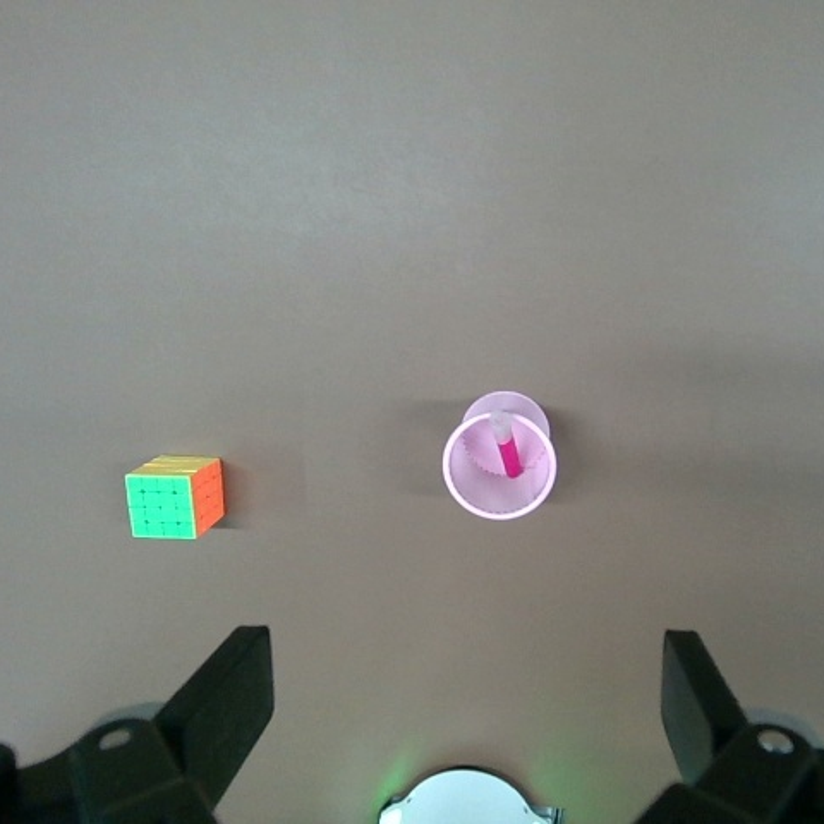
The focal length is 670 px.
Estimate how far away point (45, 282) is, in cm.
60.5
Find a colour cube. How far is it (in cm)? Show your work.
Location: (174, 493)
Edges: (175, 455), (175, 538)
Apparent size = 538 - 455 = 83 px
True size ≈ 7.9 cm
Depth = focal length × true size / apparent size = 670 × 7.9 / 83 = 63.8 cm
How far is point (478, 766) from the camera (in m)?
0.709
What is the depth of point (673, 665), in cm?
14.1
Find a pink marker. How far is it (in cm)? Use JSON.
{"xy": [498, 419], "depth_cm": 51.4}
